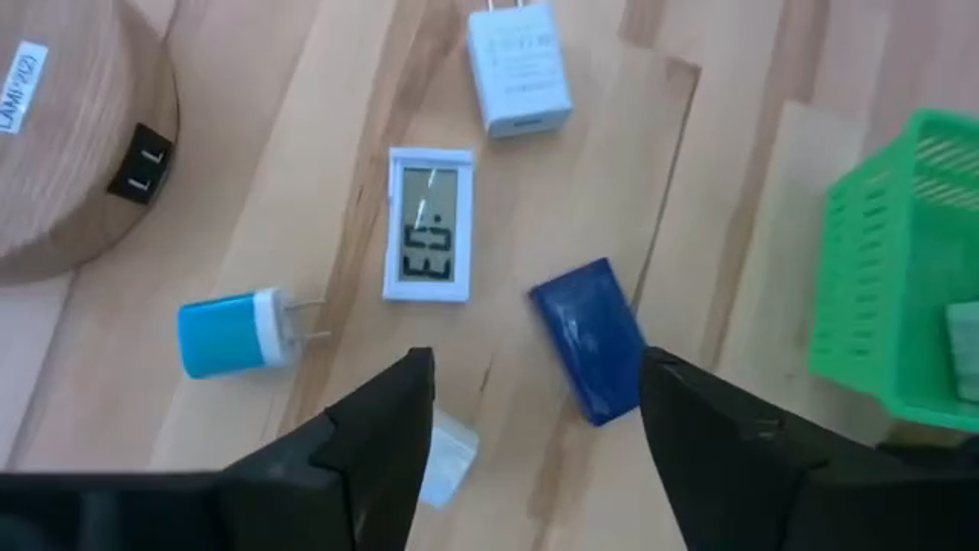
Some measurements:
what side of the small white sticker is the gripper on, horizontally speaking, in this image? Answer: Right
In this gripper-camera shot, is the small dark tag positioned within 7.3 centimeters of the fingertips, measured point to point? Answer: Nope
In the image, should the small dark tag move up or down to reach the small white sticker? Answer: Up
